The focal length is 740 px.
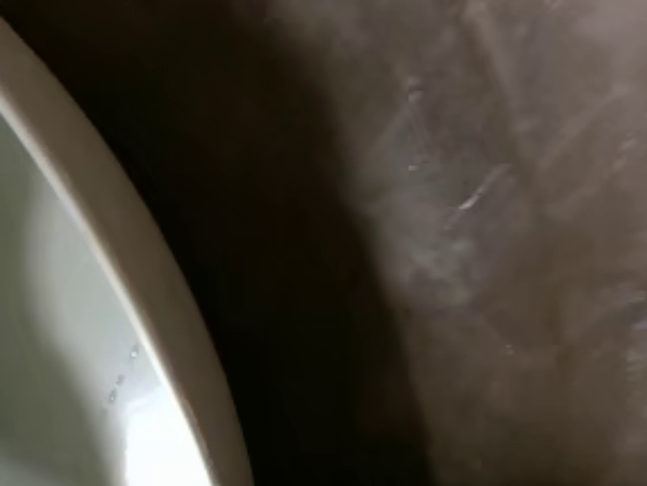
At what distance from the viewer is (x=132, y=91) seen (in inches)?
3.39

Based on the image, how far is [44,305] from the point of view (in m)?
0.102

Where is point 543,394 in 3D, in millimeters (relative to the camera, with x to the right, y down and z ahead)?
(21, 15, 73)

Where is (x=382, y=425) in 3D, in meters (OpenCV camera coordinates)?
(0.006, 0.021, 0.083)

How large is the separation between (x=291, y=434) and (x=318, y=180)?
32 millimetres

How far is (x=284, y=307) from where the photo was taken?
8.5 centimetres

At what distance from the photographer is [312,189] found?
0.079m

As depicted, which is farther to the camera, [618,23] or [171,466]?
[171,466]

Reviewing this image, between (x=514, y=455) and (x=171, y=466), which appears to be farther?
(x=171, y=466)

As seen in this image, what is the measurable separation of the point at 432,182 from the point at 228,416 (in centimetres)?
3.4

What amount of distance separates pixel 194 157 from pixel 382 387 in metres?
0.034

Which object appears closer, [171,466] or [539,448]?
[539,448]

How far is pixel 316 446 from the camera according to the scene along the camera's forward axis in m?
0.088

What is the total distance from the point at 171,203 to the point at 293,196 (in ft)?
0.057

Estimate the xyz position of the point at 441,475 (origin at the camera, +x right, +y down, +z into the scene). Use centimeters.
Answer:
(1.3, 2.6, 8.1)

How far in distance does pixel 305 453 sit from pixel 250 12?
0.051 meters

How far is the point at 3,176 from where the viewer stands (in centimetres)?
9.6

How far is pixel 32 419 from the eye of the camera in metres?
0.111

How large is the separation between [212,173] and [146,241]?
1.1cm

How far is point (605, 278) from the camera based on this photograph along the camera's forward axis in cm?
6.8

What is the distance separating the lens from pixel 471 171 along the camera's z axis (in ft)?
0.231
